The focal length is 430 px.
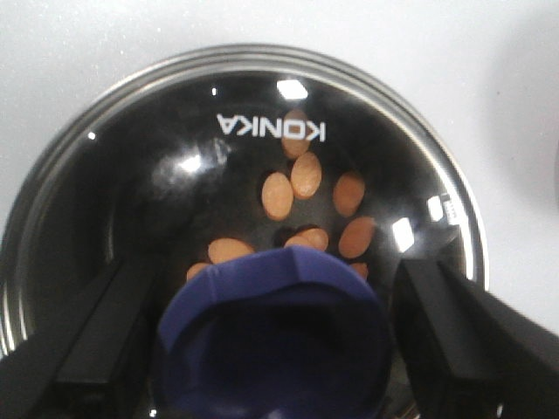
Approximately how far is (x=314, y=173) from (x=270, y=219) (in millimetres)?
36

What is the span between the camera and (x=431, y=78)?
24.8cm

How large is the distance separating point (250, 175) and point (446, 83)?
4.94 inches

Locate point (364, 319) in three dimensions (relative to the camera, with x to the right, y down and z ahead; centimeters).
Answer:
(1.8, 2.8, 9.3)

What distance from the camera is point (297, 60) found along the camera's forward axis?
0.149 meters

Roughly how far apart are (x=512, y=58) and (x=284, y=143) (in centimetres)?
14.3

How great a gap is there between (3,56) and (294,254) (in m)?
0.210

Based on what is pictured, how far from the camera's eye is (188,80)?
0.475ft

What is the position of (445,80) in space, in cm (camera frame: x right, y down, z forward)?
(9.5, -6.3, 24.9)

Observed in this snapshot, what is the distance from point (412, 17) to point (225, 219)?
0.155 metres

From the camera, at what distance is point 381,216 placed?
235 millimetres

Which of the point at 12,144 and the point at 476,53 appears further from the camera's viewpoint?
the point at 476,53

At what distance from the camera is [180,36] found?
0.747 feet

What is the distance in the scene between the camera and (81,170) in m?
0.163

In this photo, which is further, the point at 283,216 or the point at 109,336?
the point at 283,216

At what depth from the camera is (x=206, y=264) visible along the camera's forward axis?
23.9 centimetres

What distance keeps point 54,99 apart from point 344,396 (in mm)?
208

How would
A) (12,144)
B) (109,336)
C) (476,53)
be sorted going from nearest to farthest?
1. (109,336)
2. (12,144)
3. (476,53)

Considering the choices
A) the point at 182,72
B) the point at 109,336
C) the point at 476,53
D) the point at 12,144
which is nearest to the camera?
the point at 109,336

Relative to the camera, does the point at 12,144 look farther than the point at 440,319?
Yes

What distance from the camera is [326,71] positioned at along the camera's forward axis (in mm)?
150

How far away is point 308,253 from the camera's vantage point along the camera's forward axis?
3.71 inches

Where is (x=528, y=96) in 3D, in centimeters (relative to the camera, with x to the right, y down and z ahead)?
(14.7, -5.6, 25.6)
